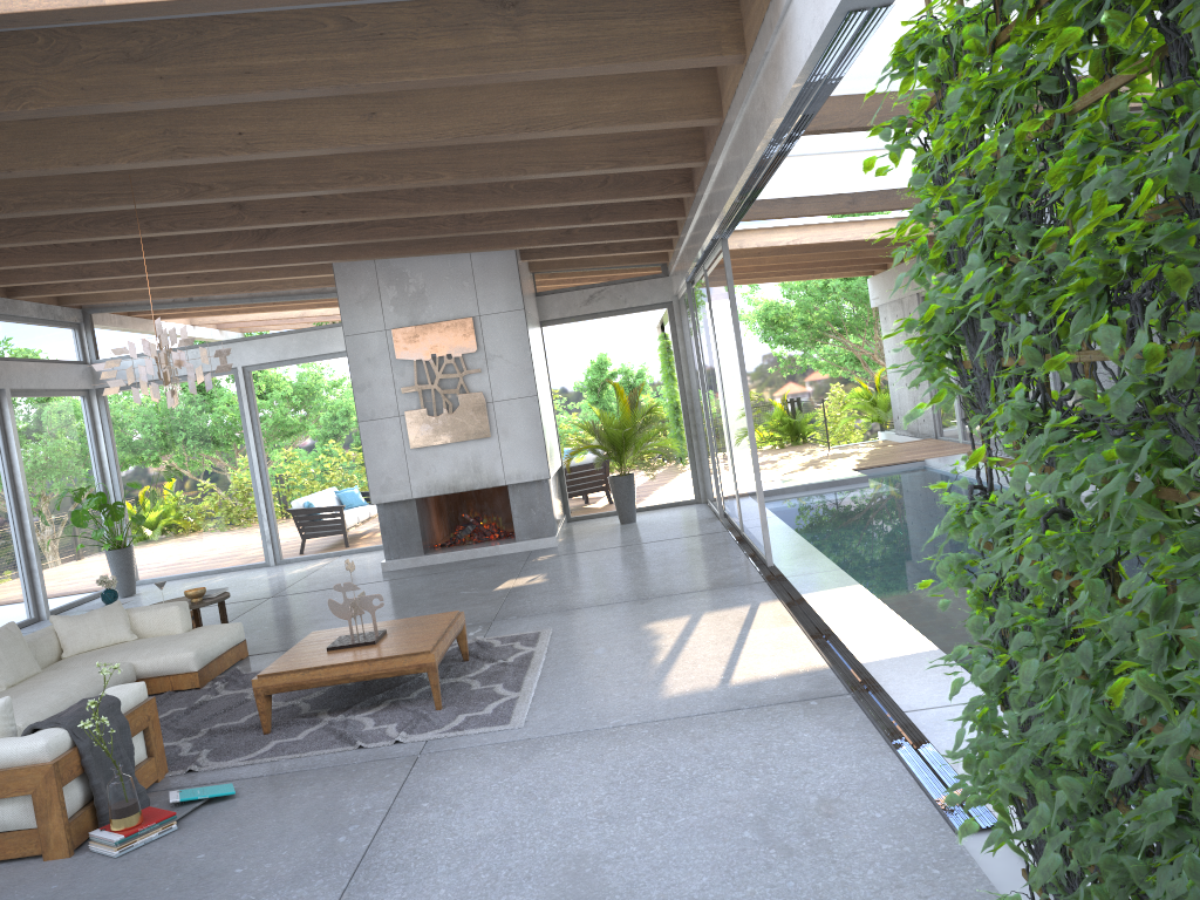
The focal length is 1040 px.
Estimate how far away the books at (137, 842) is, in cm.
455.6
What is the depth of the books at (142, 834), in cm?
457.5
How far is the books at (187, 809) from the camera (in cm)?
485.1
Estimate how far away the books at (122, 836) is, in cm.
456.8
